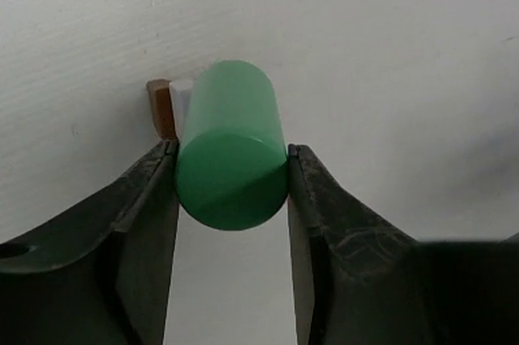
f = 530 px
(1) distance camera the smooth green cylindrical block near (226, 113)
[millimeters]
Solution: 138 mm
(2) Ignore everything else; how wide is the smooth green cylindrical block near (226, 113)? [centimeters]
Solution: 3 cm
